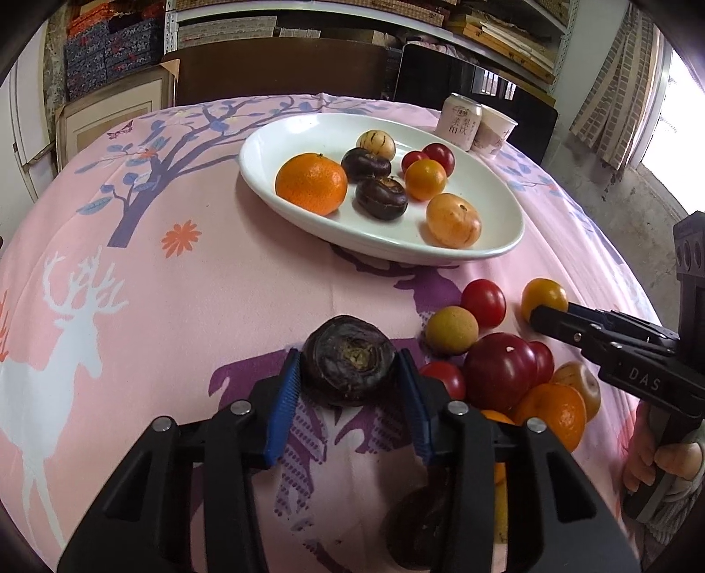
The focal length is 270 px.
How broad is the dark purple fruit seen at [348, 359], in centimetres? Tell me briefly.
Around 4 centimeters, I'd say.
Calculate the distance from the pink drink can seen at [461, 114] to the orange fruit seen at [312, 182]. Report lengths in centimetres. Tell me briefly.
roughly 32 centimeters
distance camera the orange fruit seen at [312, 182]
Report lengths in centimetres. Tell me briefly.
Depth: 15 centimeters.
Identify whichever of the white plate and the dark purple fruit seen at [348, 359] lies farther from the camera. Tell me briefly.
Farther: the white plate
